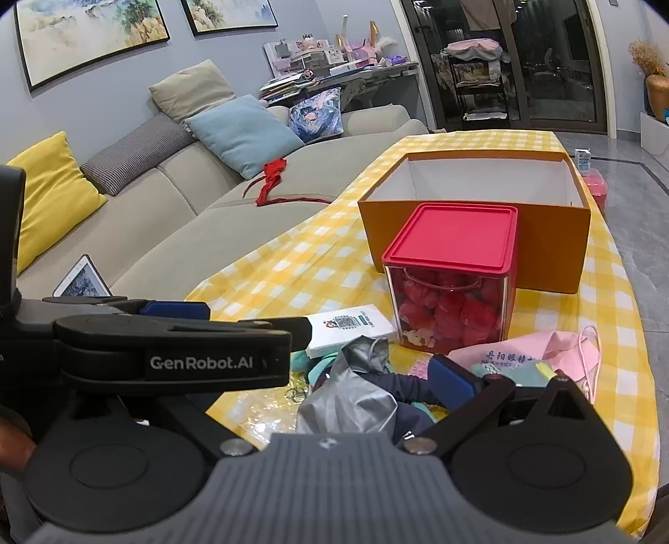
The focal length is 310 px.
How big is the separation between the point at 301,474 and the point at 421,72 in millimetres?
2850

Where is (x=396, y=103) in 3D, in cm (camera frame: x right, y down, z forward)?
(57.9, -156.4, 238.7)

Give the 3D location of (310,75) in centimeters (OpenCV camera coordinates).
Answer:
(-13.1, -132.4, 169.4)

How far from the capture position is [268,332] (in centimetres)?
9.9

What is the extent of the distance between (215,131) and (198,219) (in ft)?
1.461

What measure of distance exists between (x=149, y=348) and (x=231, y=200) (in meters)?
1.035

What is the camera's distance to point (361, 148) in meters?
1.100

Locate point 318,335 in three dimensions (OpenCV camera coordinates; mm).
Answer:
(-13, 56, 321)

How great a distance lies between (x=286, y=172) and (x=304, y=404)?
3.064ft

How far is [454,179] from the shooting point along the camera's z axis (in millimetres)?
494

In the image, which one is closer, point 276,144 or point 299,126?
point 276,144

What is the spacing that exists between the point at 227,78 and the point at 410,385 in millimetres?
1832

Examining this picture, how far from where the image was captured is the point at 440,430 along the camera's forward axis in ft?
0.221

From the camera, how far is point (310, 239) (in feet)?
1.970

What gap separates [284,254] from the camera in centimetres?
57.9

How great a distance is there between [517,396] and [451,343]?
0.707 ft

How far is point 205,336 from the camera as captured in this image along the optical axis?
85 mm

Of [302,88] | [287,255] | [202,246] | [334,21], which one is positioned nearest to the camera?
[287,255]

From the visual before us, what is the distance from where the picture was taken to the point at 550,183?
1.296 ft

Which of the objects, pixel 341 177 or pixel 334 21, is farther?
pixel 334 21

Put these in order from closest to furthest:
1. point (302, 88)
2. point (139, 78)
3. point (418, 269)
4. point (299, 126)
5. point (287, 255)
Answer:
1. point (418, 269)
2. point (287, 255)
3. point (139, 78)
4. point (299, 126)
5. point (302, 88)

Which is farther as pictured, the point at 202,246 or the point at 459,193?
the point at 202,246

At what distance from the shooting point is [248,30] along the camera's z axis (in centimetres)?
146.8
